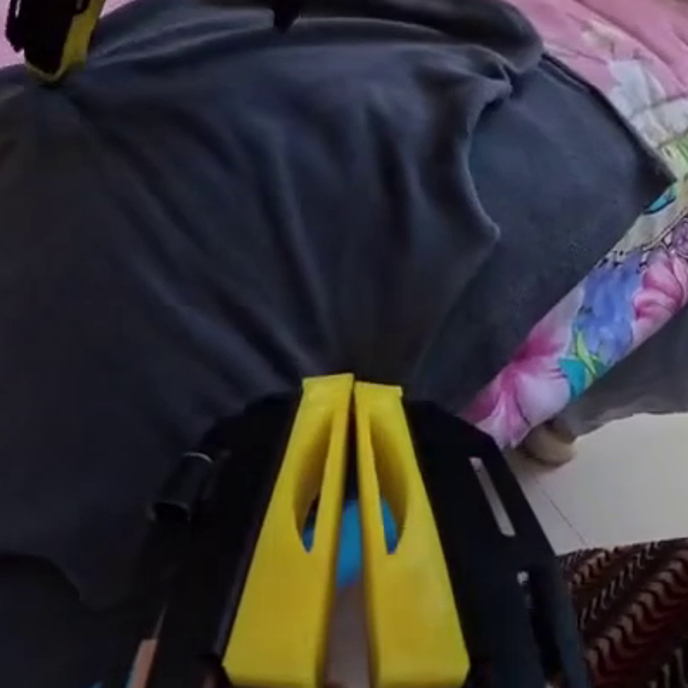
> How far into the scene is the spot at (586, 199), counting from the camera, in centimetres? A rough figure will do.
23cm
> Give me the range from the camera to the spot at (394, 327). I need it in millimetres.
192mm
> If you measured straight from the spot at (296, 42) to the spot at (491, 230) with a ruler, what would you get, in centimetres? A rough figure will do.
16cm
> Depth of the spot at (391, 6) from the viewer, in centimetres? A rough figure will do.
26cm
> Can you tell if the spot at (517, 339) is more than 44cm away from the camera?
No
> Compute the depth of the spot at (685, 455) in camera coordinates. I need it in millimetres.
763mm
